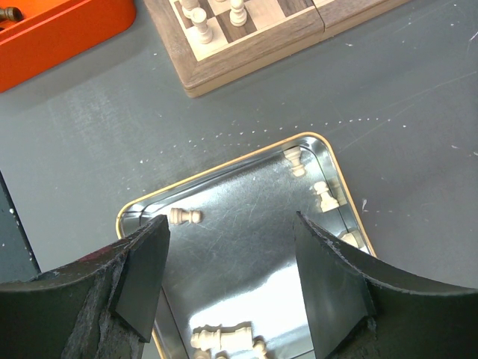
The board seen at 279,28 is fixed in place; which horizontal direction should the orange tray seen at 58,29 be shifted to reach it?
right
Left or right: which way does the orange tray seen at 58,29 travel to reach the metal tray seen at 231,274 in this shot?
right
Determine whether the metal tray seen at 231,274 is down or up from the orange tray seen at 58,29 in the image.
down
